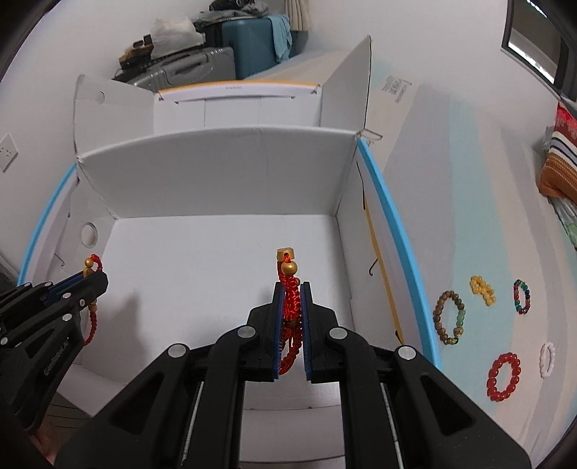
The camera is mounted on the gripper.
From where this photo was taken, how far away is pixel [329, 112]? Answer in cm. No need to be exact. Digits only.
32

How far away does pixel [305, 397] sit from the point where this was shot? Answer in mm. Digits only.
163

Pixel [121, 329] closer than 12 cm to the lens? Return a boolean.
false

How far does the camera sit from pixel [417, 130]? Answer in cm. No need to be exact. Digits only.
49

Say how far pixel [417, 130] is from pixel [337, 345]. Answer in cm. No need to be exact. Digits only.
61

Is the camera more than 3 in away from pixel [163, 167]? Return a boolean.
true

